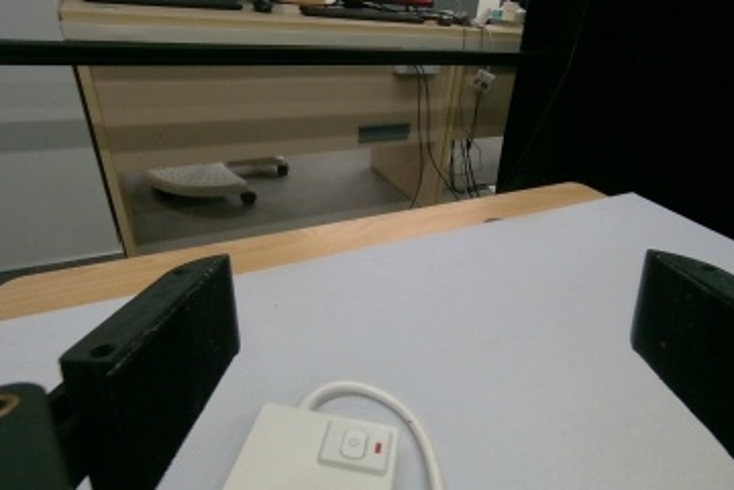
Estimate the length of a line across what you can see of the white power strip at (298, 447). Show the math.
Real span: about 8.4 cm
Edges: (245, 447), (396, 447)
Span in pixels = 396 - 245 = 151 px
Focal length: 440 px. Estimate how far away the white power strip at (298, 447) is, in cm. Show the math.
Distance = focal length * real span / span in pixels = 440 * 8.4 / 151 = 24.5 cm
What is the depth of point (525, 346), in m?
0.372
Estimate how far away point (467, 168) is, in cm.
193.6
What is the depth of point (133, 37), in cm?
113.0
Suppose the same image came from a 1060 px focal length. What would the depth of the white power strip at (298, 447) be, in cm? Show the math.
Distance = focal length * real span / span in pixels = 1060 * 8.4 / 151 = 59.0 cm
